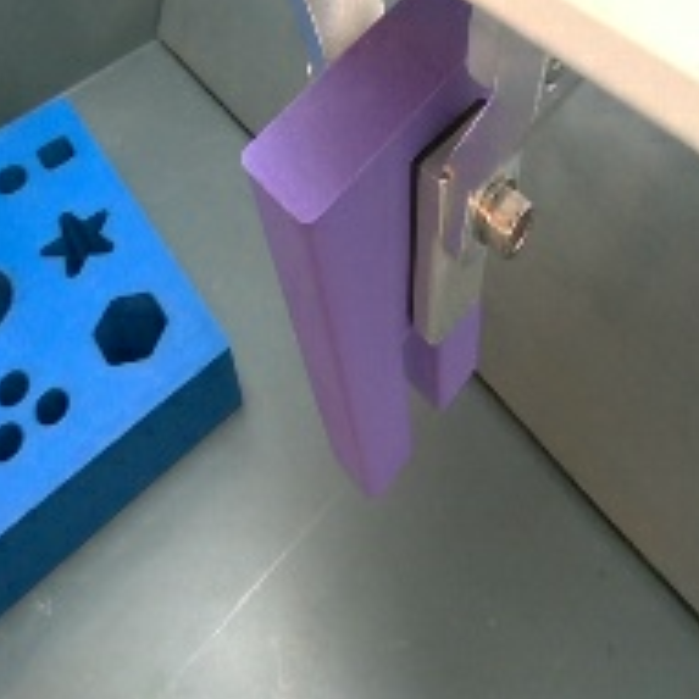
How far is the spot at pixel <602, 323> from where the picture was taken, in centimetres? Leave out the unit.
33.7
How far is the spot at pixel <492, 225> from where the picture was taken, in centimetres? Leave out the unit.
12.2
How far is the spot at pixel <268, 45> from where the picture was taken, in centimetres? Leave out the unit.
48.1
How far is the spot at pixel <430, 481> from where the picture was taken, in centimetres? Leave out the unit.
35.8
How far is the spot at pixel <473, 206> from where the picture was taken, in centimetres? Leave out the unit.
12.2
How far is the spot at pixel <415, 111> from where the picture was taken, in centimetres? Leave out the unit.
12.1
